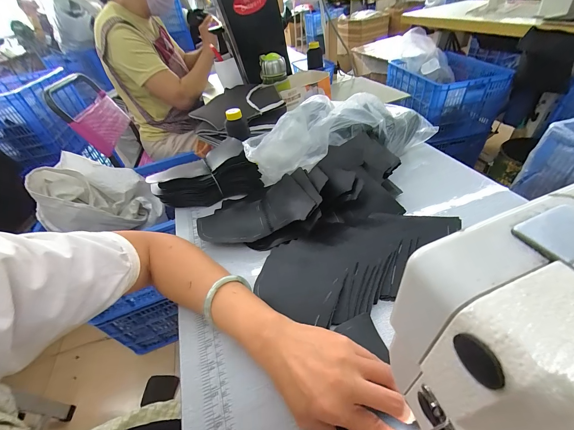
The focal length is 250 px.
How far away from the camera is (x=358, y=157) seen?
0.40 metres

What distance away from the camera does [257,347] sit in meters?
0.24

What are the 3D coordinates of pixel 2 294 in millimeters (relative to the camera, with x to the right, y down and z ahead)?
(-207, 58, 183)

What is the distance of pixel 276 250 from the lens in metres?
0.37

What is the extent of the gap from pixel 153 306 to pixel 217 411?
752 millimetres

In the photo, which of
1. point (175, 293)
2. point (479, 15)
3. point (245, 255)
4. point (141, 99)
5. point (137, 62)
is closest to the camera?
point (175, 293)

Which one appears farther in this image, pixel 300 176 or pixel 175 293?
pixel 300 176

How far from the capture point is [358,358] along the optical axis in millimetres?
219

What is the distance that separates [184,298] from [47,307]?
0.12 meters

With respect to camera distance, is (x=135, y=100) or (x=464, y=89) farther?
(x=464, y=89)

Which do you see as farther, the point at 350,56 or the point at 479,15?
the point at 350,56

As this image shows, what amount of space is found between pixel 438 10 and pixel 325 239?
86.00 inches

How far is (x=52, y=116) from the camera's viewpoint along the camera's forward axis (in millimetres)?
1484

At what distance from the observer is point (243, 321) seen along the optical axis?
0.844ft

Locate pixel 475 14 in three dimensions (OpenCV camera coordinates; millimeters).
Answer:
(995, -1063, 1324)

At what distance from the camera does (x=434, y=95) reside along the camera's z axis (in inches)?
46.79

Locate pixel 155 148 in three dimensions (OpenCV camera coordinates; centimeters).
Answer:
(-56.1, -28.4, 106.7)

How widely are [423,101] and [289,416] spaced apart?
59.59 inches

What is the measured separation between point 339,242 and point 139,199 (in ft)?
2.62

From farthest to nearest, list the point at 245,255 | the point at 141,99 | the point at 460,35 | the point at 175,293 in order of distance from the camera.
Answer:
the point at 460,35 > the point at 141,99 > the point at 245,255 > the point at 175,293

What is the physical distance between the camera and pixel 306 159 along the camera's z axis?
0.40m

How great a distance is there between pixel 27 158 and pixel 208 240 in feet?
5.97

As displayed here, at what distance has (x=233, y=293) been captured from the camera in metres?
0.28
